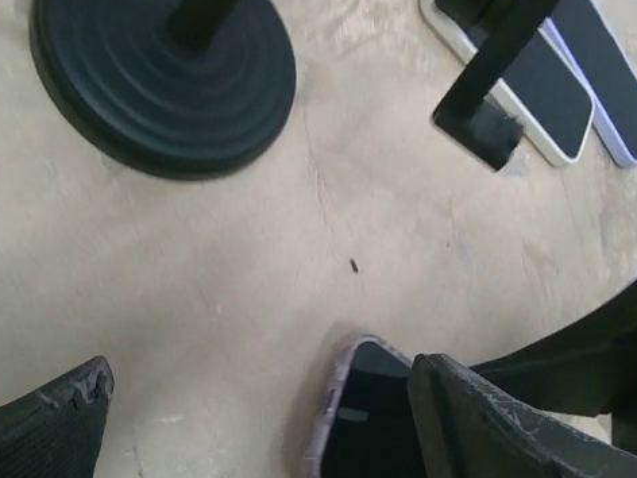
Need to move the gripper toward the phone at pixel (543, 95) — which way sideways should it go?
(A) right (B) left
A
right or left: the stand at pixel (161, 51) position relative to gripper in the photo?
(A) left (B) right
A
